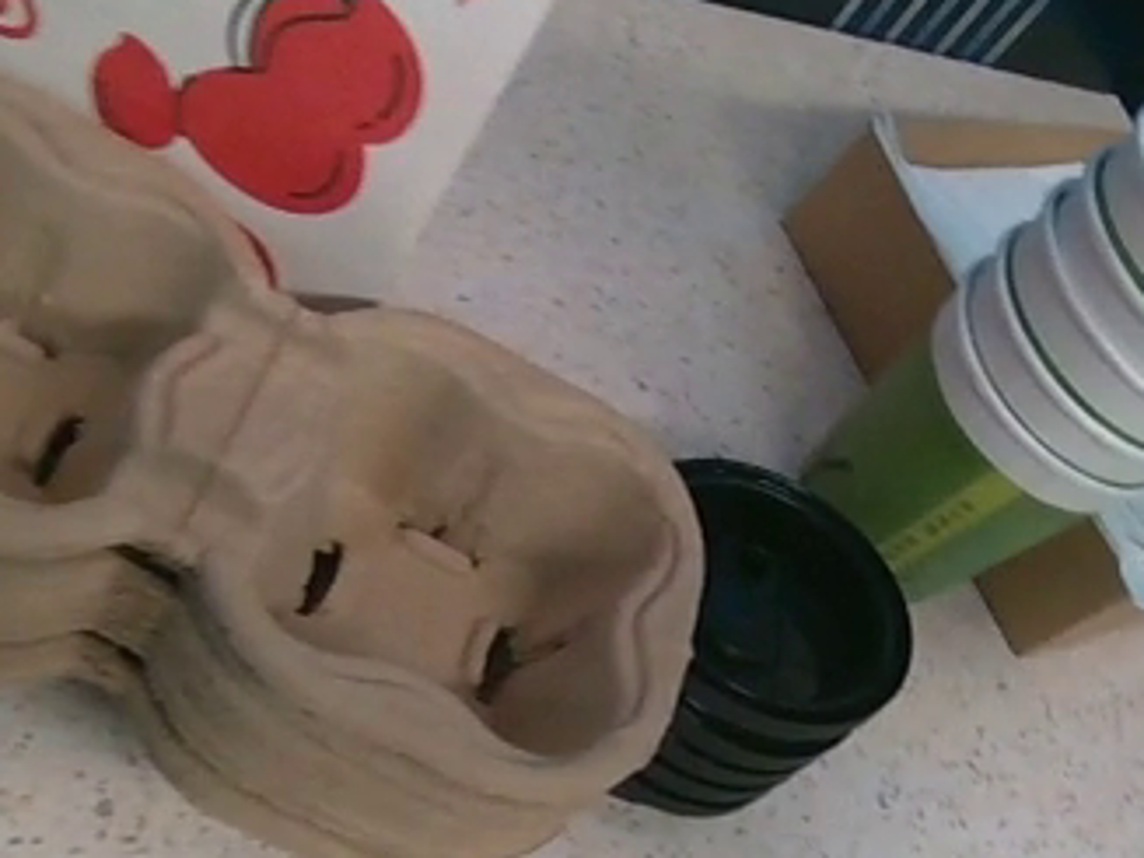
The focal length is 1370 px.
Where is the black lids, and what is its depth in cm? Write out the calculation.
Location: (781, 632)
Edges: (751, 805), (806, 491)
Apparent size = sqrt((806 - 751)**2 + (805 - 491)**2) = 319 px
True size ~ 9.3 cm
Depth = focal length * true size / apparent size = 1370 * 9.3 / 319 = 39.9 cm
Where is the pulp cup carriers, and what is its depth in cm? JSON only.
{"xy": [166, 527], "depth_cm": 25.6}
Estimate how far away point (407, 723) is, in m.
0.255
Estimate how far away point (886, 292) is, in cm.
53.4
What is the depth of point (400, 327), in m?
0.303
